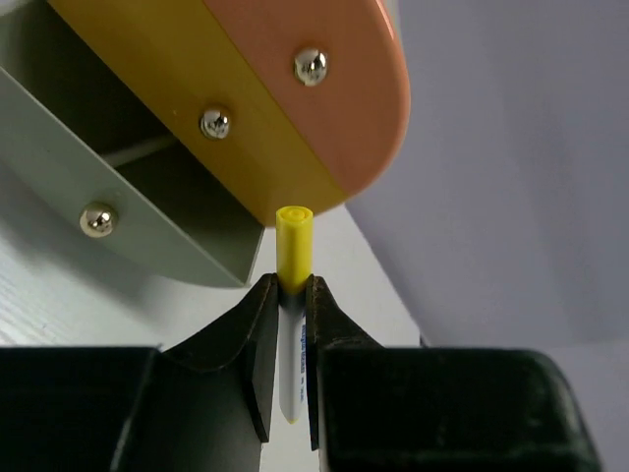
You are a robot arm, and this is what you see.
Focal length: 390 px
width check, the small shiny drawer knob at 311,61 vs 30 millimeters: is it wider
Return JSON.

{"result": false}

